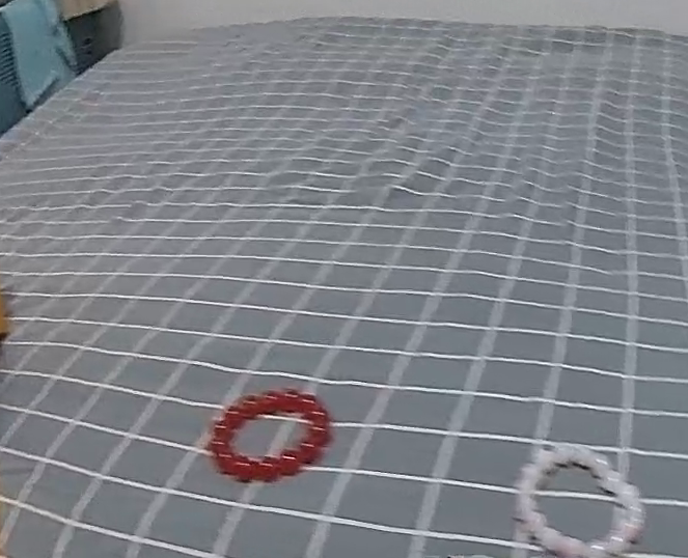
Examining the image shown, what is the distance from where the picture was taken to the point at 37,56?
3.823 feet

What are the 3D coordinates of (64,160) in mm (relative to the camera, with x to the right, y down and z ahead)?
(-431, -198, 909)

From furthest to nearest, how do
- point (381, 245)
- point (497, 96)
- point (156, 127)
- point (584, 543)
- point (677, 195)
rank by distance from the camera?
point (156, 127) → point (497, 96) → point (677, 195) → point (381, 245) → point (584, 543)

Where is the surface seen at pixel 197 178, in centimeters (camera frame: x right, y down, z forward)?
(-18.0, -12.6, 76.3)

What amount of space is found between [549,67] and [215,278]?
0.655 meters

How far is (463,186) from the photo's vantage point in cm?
66.4

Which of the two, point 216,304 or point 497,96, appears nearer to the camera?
point 216,304

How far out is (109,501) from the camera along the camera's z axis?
344mm

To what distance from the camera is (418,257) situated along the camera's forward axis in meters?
0.545

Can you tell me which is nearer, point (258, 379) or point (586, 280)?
point (258, 379)

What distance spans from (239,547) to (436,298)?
25.2 cm

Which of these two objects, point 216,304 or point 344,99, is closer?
point 216,304

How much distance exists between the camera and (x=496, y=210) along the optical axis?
614 millimetres

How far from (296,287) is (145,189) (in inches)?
13.44

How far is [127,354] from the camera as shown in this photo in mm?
469

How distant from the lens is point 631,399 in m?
0.366

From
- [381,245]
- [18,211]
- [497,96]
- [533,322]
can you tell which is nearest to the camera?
[533,322]

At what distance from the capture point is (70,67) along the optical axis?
4.138 ft

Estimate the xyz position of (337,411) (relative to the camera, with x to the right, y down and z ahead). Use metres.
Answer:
(-0.004, 0.081, 0.390)

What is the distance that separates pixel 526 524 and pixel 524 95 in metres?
0.715

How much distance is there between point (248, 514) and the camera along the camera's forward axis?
325mm

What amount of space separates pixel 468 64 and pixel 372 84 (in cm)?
15.7

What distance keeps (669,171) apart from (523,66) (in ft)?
1.164
